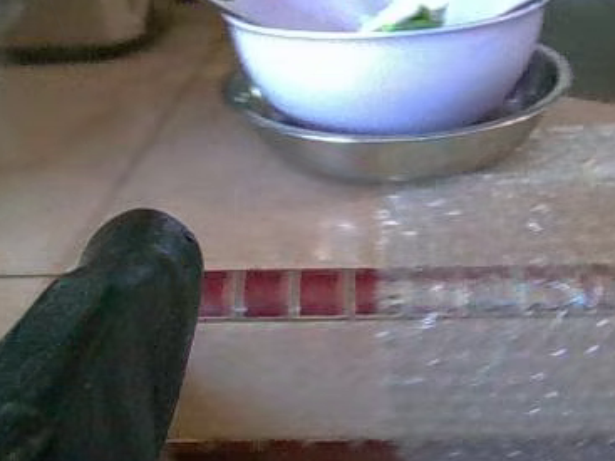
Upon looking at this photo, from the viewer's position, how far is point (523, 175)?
0.29 m

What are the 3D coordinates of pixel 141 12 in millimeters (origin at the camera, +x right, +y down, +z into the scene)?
(-113, -150, 473)

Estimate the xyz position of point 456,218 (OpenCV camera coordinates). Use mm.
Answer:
(61, -5, 270)

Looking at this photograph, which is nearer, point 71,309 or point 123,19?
point 71,309

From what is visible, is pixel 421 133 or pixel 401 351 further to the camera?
pixel 421 133

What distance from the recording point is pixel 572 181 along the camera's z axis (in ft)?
0.93

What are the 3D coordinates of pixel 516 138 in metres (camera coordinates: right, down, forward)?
(0.090, -0.040, 0.282)

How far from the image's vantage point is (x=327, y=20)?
36.4 centimetres

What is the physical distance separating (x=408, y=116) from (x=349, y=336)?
92 millimetres

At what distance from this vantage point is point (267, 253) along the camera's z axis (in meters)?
0.27

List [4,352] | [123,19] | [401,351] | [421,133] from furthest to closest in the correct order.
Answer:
[123,19], [421,133], [401,351], [4,352]

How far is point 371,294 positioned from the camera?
24.5 cm

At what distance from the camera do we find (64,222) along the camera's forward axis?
298mm

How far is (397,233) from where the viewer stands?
0.875ft

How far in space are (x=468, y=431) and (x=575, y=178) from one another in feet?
0.39

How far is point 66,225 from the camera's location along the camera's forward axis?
296mm

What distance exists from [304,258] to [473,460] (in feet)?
0.39

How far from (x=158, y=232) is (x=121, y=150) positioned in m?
0.27

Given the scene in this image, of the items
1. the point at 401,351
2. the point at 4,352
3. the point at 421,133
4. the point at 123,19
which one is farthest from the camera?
the point at 123,19

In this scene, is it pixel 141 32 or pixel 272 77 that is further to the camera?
pixel 141 32

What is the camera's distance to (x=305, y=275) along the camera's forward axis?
0.832 feet

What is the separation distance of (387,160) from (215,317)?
94 millimetres
